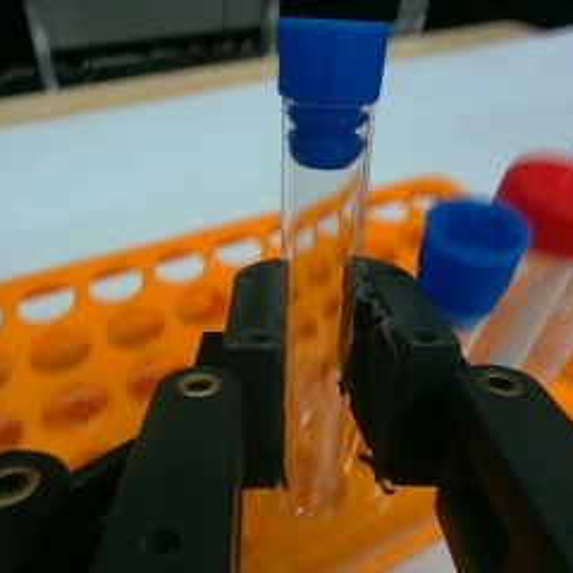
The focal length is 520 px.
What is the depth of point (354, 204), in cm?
7.3
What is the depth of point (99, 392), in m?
0.14
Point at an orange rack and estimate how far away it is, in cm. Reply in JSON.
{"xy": [22, 364], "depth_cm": 15.0}
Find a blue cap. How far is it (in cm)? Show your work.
Location: (476, 242)
Opposite edges: (423, 237), (508, 282)
Span in the image = √((508 − 423)² + (282 − 237)²) = 96 px
Real span ≈ 1.5 cm
Depth = focal length × real span / span in the image = 520 × 1.5 / 96 = 8.1 cm
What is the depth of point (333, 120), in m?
0.07
